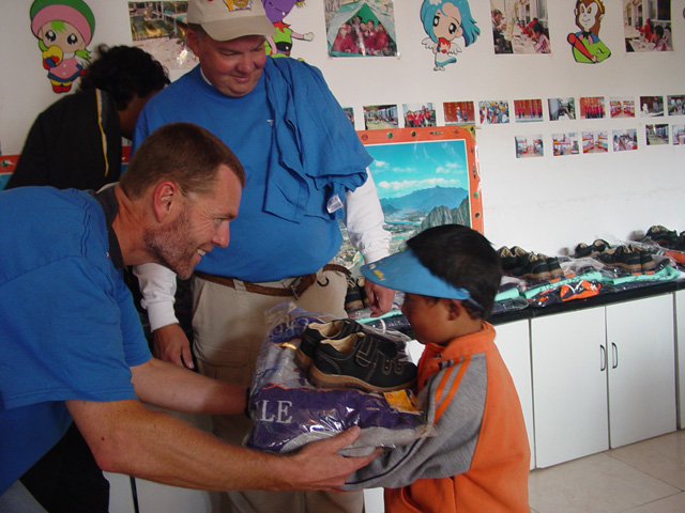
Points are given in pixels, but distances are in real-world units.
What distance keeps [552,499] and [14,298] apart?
7.58 ft

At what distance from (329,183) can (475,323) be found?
713 millimetres

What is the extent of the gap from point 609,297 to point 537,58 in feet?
4.65

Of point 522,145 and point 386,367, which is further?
point 522,145

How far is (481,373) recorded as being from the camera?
1222mm

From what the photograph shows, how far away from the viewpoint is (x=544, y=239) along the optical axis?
10.3ft

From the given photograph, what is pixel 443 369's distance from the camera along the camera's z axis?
4.09 feet

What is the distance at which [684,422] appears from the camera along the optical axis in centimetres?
293

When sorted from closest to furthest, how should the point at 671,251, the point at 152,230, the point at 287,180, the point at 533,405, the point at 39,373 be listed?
the point at 39,373, the point at 152,230, the point at 287,180, the point at 533,405, the point at 671,251

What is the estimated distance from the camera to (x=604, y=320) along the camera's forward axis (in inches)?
105

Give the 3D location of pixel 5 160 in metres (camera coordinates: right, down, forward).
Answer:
(-1.40, -0.40, 2.21)

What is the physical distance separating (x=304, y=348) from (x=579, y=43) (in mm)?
2827

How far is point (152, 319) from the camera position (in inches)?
69.1

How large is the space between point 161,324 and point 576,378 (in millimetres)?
1994

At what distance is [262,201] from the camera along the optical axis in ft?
5.49

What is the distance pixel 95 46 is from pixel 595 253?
2770 mm

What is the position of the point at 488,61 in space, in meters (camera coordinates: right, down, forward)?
(0.80, -1.08, 2.91)

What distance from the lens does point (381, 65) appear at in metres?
2.70

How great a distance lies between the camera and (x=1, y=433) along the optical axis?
3.54 feet

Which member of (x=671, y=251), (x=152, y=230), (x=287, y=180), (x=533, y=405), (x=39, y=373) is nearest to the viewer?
(x=39, y=373)

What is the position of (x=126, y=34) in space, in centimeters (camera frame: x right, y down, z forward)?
(-94, -96, 229)

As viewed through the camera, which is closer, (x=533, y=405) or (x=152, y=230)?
(x=152, y=230)
